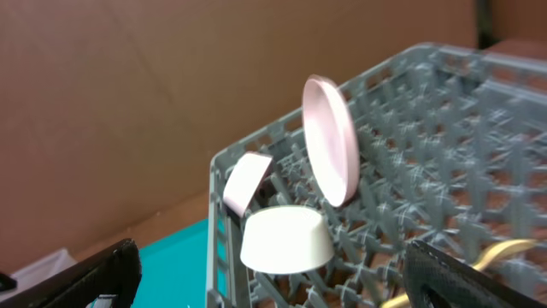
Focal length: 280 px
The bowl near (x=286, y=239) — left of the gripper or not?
No
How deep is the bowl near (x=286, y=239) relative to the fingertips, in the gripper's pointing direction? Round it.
18 cm
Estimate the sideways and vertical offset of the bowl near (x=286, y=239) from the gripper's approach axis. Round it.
Right by 2 cm and down by 15 cm
